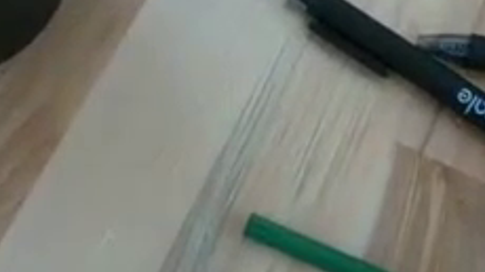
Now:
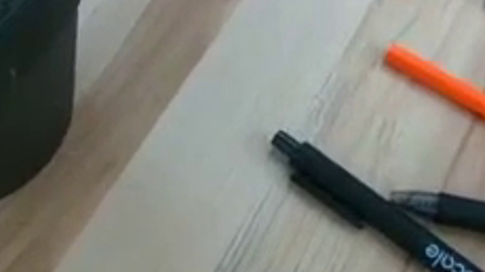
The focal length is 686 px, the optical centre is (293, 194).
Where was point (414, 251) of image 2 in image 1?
[445, 99]
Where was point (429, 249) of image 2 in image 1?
[461, 94]
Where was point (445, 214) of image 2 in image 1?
[477, 58]
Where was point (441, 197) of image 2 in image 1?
[473, 39]
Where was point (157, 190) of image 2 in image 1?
[166, 47]
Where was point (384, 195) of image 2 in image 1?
[411, 39]
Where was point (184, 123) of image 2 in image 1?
out of view
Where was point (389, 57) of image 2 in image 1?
out of view
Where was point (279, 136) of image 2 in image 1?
out of view
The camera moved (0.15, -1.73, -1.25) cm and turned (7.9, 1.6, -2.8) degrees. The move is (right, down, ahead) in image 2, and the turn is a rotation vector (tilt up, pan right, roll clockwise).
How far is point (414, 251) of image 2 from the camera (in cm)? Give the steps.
Same point in image 1: (445, 99)
Lens distortion: small
With the camera's turn undone = (445, 99) rotated by (-7.9, -1.6, 2.8) degrees = (426, 201)
Disparity in y = 201 − 251 = -50 px
Pixels from centre = 201 − 194 = 7 px
Depth = (focal length × move down − pixels from centre × move ahead) ÷ disparity = (686 × (-1.73) − 7 × (-1.25)) ÷ (-50) = (-1186.78 − (-8.75)) ÷ (-50) = -1178.03 ÷ (-50) = 23.6 cm
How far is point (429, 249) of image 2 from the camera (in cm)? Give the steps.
Same point in image 1: (461, 94)
Lens distortion: small
With the camera's turn undone = (461, 94) rotated by (-7.9, -1.6, 2.8) degrees = (442, 197)
Disparity in y = 197 − 249 = -52 px
Pixels from centre = 197 − 194 = 3 px
Depth = (focal length × move down − pixels from centre × move ahead) ÷ disparity = (686 × (-1.73) − 3 × (-1.25)) ÷ (-52) = (-1186.78 − (-3.75)) ÷ (-52) = -1183.03 ÷ (-52) = 22.8 cm
